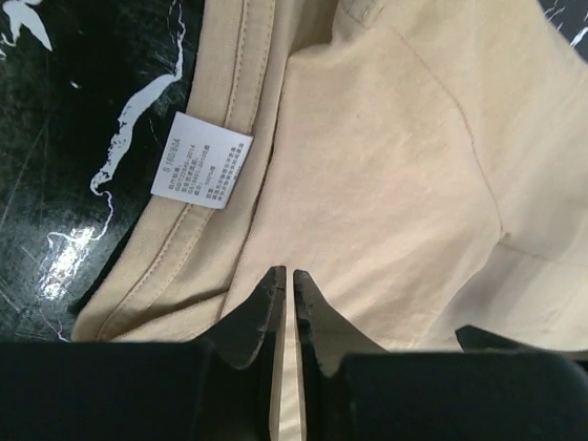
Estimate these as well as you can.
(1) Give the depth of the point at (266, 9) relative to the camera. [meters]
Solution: 0.141 meters
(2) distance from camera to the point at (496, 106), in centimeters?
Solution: 23.7 centimeters
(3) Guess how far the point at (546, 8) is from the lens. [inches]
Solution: 8.4 inches
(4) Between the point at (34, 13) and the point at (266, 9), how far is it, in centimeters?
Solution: 7.0 centimeters
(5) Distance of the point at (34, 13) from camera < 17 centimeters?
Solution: yes
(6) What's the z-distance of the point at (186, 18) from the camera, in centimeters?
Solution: 13.1 centimeters
